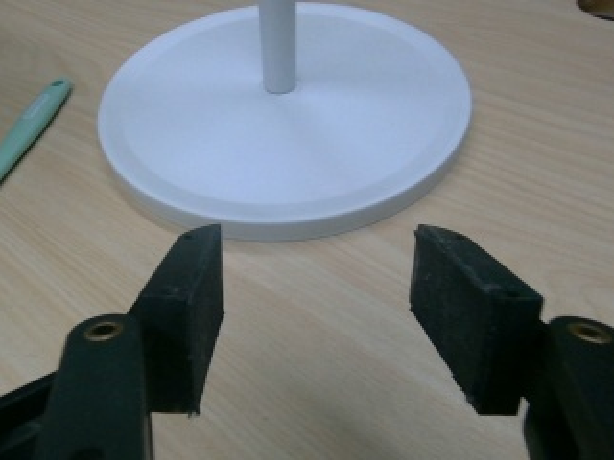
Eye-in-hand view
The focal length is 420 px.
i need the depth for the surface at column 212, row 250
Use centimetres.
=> 9 cm
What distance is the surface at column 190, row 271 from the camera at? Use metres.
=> 0.08 m
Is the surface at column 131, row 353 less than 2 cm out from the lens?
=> no
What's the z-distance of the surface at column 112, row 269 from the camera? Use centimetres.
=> 18 cm
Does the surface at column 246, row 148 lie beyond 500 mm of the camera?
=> no
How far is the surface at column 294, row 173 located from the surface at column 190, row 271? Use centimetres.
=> 13 cm
